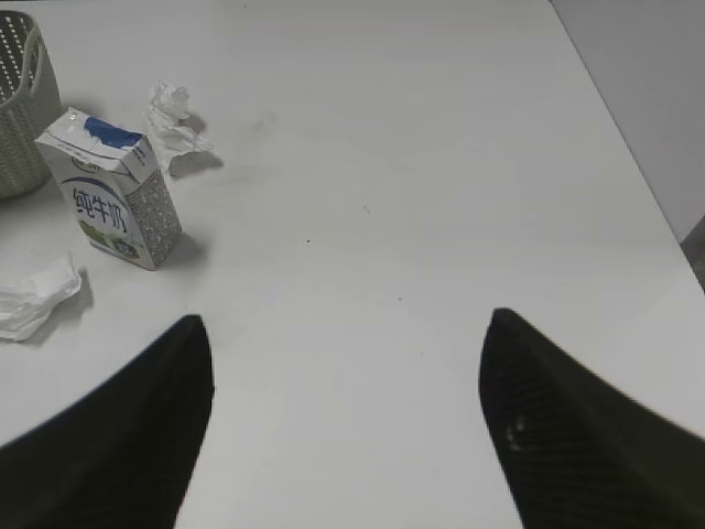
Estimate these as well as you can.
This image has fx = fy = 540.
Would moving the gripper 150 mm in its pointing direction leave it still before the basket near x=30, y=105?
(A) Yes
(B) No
A
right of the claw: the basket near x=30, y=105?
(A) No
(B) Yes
A
